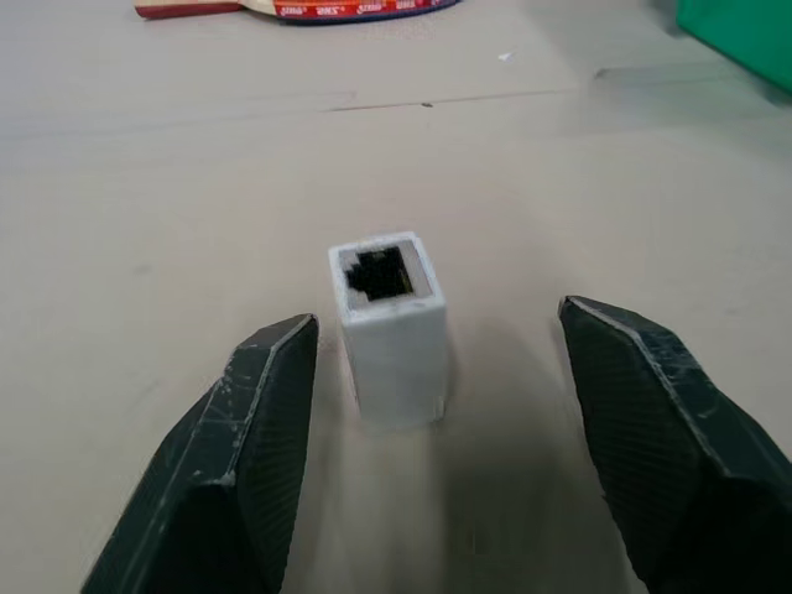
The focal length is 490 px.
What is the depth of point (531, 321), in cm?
11.7
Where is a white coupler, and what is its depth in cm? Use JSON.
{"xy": [392, 324], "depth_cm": 8.4}
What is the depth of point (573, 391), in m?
0.103
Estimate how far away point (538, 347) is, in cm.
11.2
